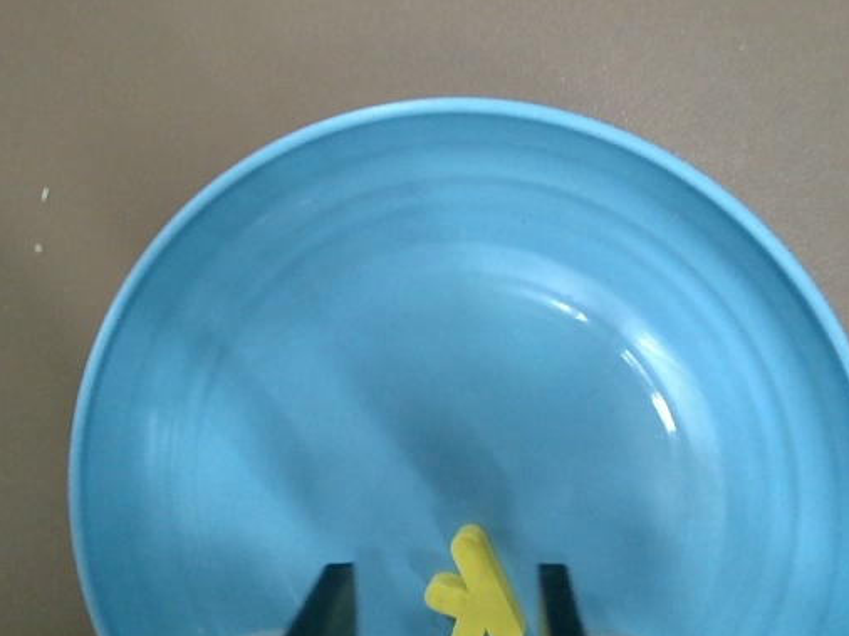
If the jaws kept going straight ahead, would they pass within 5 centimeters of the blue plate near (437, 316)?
nope
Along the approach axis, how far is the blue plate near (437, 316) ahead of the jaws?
Roughly 1.1 centimeters.
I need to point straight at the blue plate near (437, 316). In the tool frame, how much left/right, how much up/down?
Left by 0.2 centimeters, then up by 7.1 centimeters.
